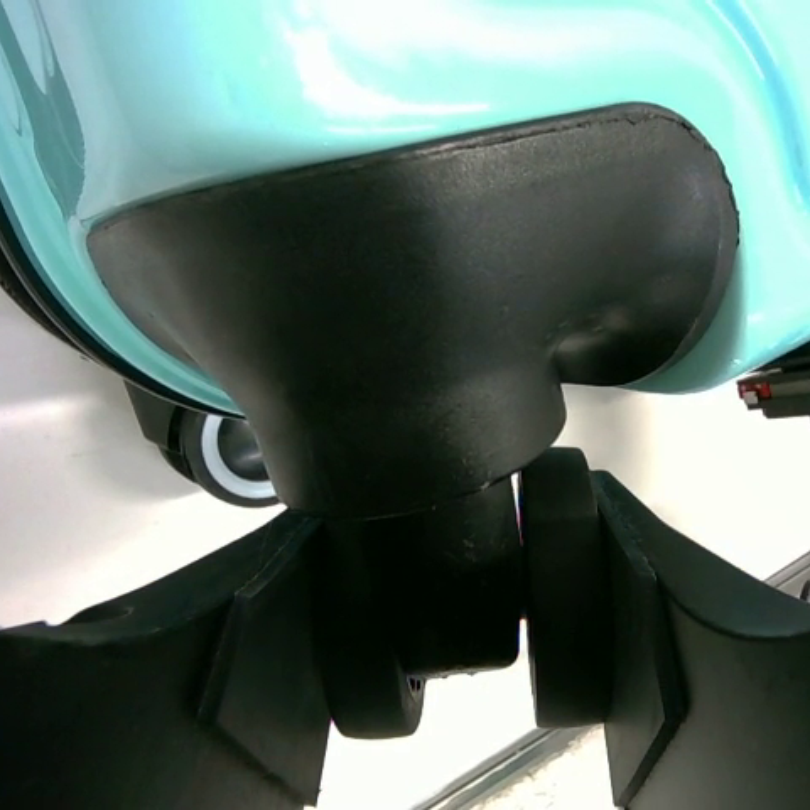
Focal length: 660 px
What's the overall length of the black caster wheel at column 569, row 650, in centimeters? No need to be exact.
Approximately 5 centimeters.
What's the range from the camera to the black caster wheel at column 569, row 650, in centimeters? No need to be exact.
10 centimeters or so.
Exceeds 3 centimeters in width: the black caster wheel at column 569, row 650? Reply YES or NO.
NO.
